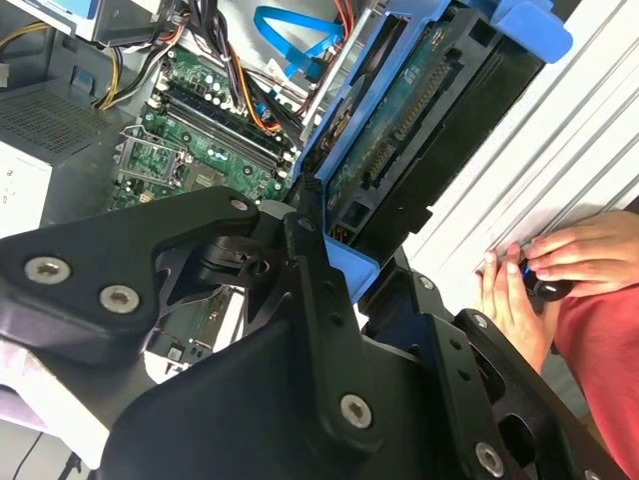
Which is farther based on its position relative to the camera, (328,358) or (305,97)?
(305,97)

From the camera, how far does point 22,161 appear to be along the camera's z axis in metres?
0.307

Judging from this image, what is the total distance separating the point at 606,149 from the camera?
0.440 metres

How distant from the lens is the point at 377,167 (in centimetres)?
11.9

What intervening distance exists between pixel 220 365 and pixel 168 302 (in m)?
0.042

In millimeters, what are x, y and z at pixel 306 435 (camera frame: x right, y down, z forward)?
(-2, 32, 64)

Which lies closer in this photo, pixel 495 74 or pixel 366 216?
pixel 495 74

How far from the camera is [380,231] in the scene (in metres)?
0.128

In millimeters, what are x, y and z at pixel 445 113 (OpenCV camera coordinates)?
(34, -33, 106)

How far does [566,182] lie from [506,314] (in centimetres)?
17.6

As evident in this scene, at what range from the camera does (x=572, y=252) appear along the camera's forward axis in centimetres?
44.4

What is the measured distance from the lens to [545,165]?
453 mm

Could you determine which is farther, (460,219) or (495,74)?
(460,219)

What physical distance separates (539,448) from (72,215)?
434 mm

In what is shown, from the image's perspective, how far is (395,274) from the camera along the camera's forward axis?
136 millimetres

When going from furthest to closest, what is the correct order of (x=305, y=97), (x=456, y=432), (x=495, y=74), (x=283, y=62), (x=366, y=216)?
(x=283, y=62), (x=305, y=97), (x=366, y=216), (x=495, y=74), (x=456, y=432)

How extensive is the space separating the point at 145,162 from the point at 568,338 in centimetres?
74.5

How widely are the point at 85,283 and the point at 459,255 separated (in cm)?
50.6

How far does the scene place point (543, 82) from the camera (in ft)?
1.344

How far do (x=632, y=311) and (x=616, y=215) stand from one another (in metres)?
0.211

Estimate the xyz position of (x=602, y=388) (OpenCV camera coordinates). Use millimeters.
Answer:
(438, 233, 602)

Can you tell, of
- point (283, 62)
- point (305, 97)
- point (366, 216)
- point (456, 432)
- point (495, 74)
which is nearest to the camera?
point (456, 432)

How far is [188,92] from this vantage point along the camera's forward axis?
412 mm
